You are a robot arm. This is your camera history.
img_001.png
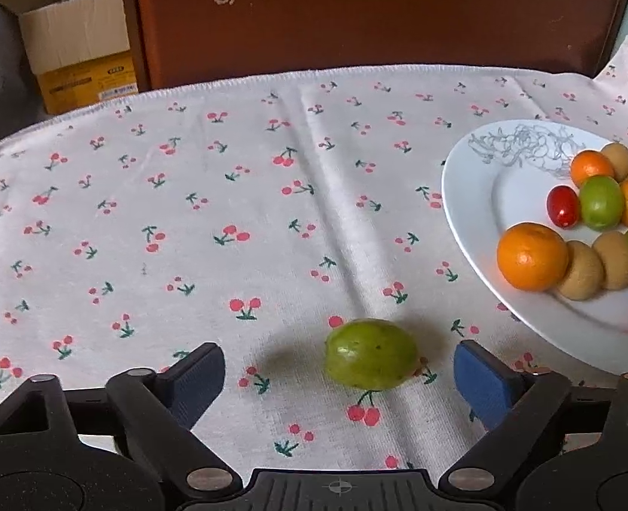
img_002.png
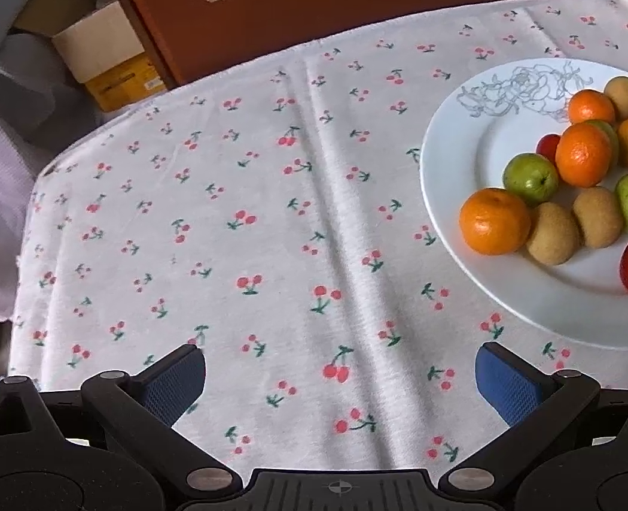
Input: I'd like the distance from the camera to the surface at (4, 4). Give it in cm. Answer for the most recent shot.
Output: 36.5
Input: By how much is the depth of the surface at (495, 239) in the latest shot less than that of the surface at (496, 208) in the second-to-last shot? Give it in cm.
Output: 4.7
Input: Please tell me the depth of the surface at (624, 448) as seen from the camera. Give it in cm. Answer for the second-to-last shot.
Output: 5.9
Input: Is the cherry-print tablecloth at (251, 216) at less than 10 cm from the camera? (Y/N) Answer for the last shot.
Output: N
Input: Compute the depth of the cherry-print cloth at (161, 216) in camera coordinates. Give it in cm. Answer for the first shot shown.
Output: 22.9
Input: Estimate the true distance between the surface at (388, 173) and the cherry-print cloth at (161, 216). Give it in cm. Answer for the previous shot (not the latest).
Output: 13.1
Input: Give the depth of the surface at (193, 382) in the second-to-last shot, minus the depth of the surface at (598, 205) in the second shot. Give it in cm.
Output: -6.2
